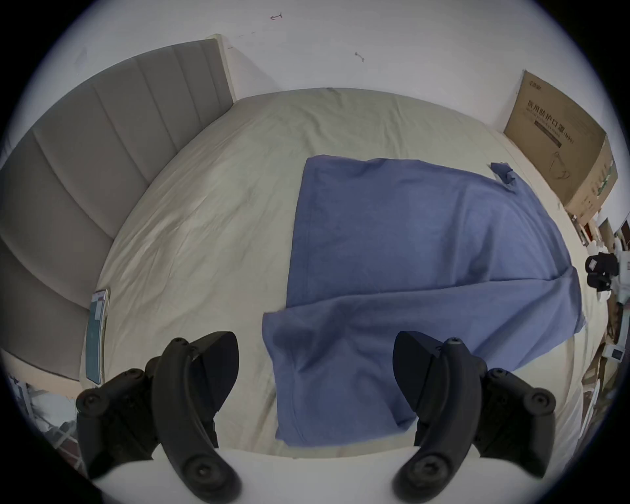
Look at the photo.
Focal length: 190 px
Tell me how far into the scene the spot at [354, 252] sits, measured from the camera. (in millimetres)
Depth: 196 millimetres.

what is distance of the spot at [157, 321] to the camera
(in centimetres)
About 16.1 centimetres.

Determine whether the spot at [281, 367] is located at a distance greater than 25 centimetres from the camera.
no

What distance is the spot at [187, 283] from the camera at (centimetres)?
18.6 centimetres.

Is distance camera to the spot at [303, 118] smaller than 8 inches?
no

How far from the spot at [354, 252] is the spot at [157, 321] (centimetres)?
Looks like 24.7 centimetres.

